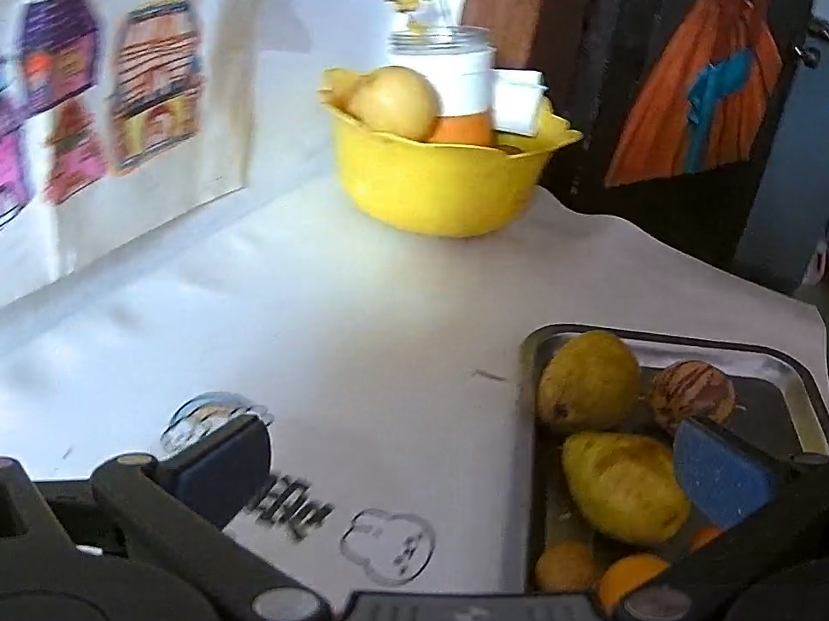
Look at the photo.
If the camera photo were rotated 360 degrees, which side of the yellow fruit at [396, 101] would the striped fruit at [686, 390] appear on: left or right?
Right.
If x-coordinates increased from the right edge toward the left edge, would the yellow fruit at [396, 101] have a higher x-coordinate than the yellow-green fruit at [591, 378]?
Yes.
